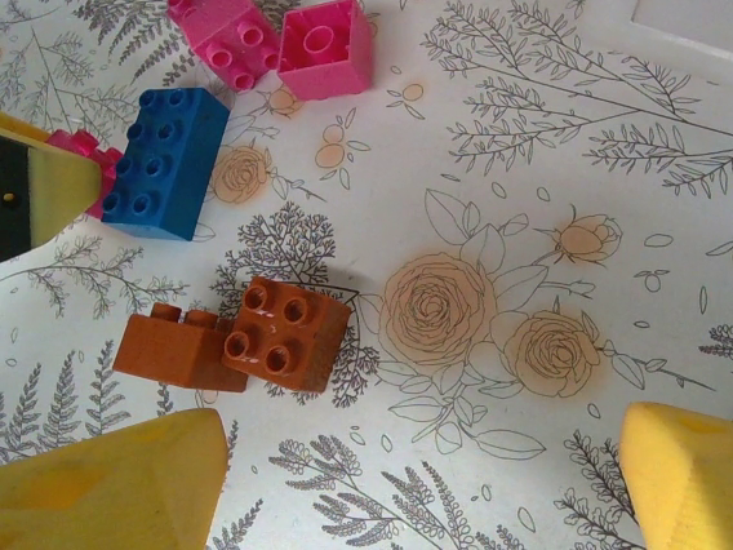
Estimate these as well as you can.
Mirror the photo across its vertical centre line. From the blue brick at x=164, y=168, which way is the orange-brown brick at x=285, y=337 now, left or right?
left
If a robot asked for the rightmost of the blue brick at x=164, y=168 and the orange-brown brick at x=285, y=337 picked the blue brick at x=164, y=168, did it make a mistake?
yes
